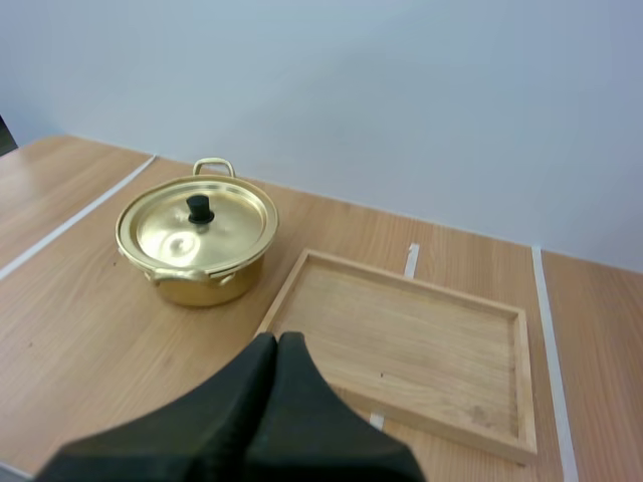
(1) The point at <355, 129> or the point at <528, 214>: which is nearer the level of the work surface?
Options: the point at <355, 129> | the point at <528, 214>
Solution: the point at <528, 214>
